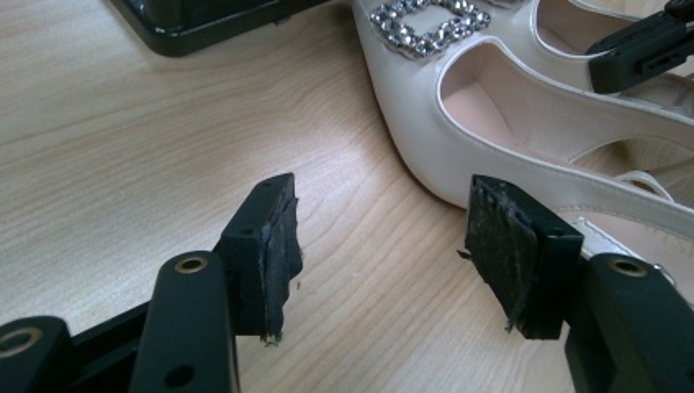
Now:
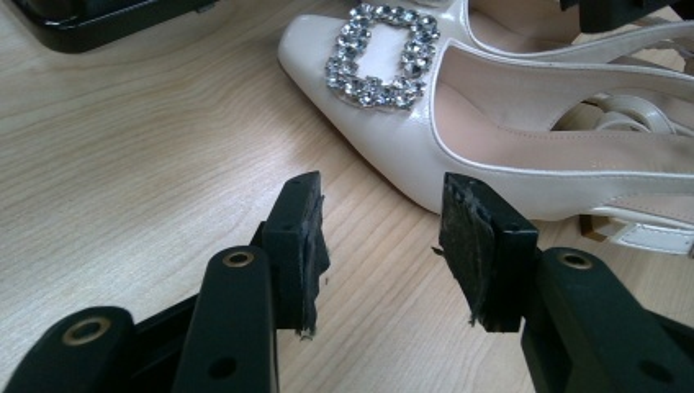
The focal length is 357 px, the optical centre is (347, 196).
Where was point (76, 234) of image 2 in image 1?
[176, 214]
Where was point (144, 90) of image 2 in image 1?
[232, 91]
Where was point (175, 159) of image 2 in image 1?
[259, 153]
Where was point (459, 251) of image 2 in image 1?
on the gripper
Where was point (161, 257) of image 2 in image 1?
hidden
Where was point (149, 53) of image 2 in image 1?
[236, 58]
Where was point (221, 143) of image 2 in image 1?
[297, 141]
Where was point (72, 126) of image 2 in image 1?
[173, 120]
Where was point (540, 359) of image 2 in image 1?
on the gripper
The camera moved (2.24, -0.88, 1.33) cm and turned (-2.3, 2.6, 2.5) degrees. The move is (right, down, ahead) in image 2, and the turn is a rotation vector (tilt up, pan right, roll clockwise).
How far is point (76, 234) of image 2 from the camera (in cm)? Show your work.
Match in image 1: (176, 214)
Lens distortion: small
Corrected for the turn = (176, 214) rotated by (2.3, -2.6, -2.5) degrees = (157, 208)
Parallax in x = 157 - 76 = 81 px
Pixels from centre = 157 - 347 = -190 px
Depth = (focal length · move right - pixels from centre · move ahead) / parallax = (357 · 2.24 - (-190) · 1.33) / 81 = (799.68 - (-252.7)) / 81 = 1052.38 / 81 = 13.0 cm
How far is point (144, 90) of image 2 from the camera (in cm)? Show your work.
Match in image 1: (232, 91)
Lens distortion: small
Corrected for the turn = (232, 91) rotated by (2.3, -2.6, -2.5) degrees = (207, 79)
Parallax in x = 207 - 144 = 63 px
Pixels from centre = 207 - 347 = -140 px
Depth = (focal length · move right - pixels from centre · move ahead) / parallax = (357 · 2.24 - (-140) · 1.33) / 63 = (799.68 - (-186.2)) / 63 = 985.88 / 63 = 15.6 cm
